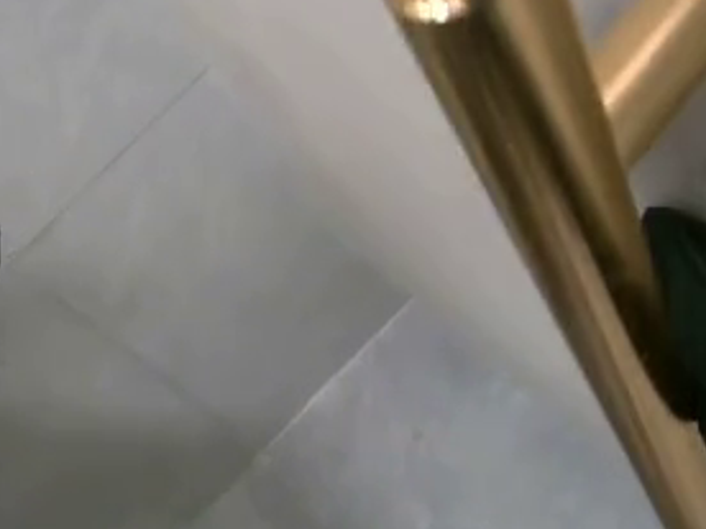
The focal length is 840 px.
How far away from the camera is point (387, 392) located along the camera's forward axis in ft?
2.748

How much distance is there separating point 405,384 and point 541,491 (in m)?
0.167

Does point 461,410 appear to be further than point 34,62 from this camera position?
Yes

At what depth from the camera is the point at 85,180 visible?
590 millimetres

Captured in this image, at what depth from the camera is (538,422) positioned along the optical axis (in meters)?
0.752

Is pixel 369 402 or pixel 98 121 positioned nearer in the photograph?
pixel 98 121

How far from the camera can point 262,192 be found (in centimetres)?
68.9

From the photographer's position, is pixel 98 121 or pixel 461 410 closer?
pixel 98 121

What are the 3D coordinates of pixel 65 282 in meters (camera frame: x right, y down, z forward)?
(-0.222, 0.014, 0.625)

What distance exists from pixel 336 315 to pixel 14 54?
15.60 inches

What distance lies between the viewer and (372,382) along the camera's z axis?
84.9 cm

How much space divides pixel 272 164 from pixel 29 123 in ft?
0.655

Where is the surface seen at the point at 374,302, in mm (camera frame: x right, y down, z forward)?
(19, 38, 827)

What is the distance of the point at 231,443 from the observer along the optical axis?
81.7 centimetres

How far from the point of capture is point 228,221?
68.3cm

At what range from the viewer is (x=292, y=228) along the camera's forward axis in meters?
0.725

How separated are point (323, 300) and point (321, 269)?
1.35 inches

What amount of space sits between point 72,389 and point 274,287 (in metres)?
0.196

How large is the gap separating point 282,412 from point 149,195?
11.82 inches

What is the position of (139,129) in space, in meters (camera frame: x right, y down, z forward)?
(-0.156, -0.099, 0.595)

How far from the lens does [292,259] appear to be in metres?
0.742
